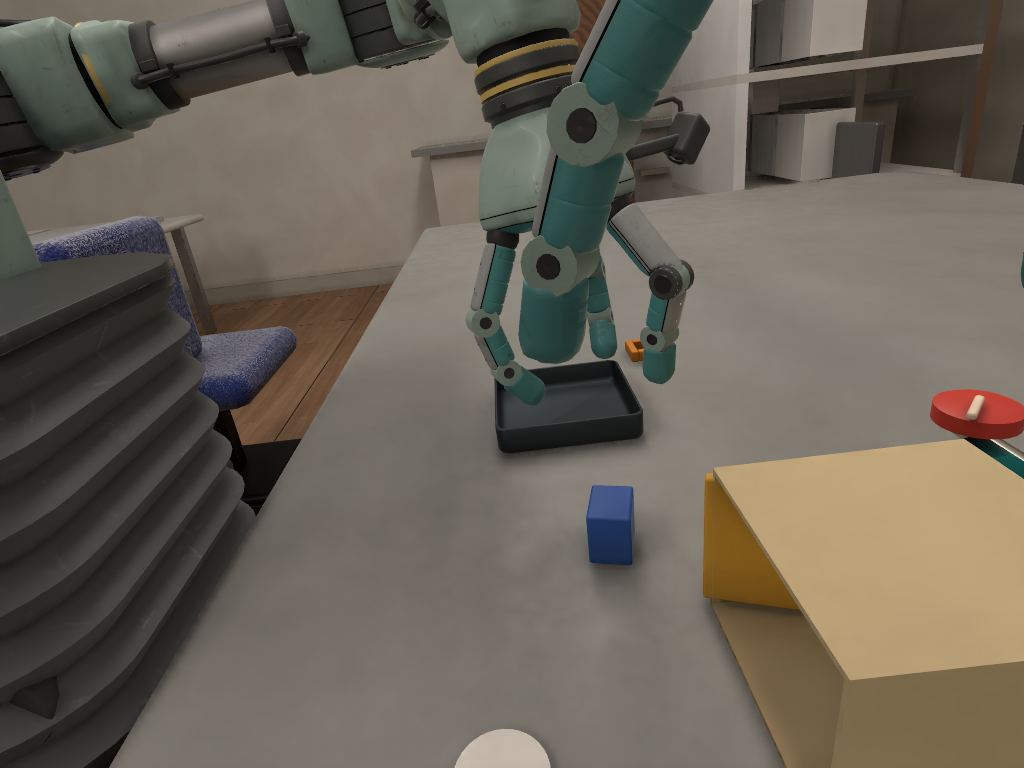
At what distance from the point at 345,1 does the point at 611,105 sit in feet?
1.65

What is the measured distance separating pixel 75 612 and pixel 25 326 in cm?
16.1

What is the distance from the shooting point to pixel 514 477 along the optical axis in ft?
1.76

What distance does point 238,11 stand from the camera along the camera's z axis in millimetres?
514

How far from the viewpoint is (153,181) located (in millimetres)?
4218

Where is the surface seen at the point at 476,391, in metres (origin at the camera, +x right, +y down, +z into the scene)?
(-0.042, 0.009, 0.717)

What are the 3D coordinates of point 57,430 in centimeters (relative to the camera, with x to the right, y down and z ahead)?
(-24.8, 2.5, 32.9)

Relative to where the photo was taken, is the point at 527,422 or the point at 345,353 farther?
the point at 345,353

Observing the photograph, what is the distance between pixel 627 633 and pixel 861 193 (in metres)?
1.66

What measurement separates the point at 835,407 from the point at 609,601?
33.9cm

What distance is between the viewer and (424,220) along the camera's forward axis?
14.398 ft

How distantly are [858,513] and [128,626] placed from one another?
0.42m

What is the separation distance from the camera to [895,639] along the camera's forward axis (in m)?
0.22

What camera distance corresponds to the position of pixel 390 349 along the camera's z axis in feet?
2.92

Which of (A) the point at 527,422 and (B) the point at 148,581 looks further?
(A) the point at 527,422

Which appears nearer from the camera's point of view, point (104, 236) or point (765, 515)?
point (765, 515)

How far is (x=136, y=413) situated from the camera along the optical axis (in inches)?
15.91

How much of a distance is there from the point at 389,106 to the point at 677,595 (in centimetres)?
430.8

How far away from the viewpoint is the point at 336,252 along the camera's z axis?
445.9cm

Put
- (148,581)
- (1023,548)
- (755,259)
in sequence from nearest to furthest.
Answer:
1. (1023,548)
2. (148,581)
3. (755,259)

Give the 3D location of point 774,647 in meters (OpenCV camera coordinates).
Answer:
(0.148, 0.148, 0.340)

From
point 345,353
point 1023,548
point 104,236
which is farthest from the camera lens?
point 345,353

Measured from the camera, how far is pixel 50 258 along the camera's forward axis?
1.20 m
